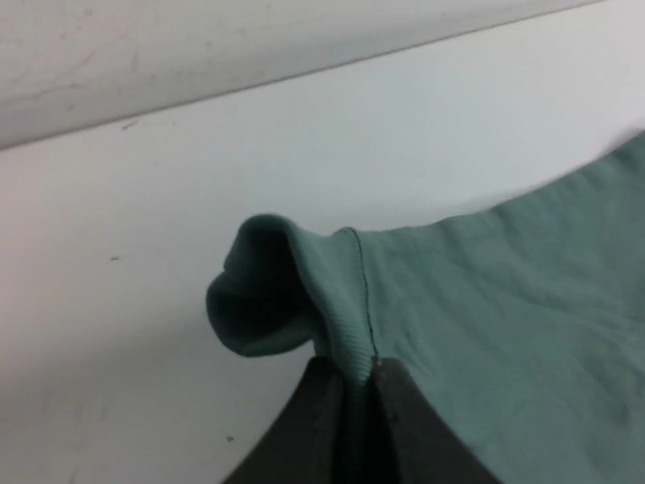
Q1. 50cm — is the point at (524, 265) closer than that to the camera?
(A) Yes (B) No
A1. A

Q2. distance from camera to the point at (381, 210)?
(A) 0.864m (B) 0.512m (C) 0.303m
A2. C

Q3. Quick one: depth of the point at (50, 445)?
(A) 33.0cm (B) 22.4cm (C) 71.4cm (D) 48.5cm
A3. B

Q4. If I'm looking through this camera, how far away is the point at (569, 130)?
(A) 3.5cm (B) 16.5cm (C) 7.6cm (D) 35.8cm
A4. D

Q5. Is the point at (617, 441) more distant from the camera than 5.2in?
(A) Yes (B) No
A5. A

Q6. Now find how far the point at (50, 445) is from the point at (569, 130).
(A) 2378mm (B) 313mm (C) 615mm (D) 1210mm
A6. B

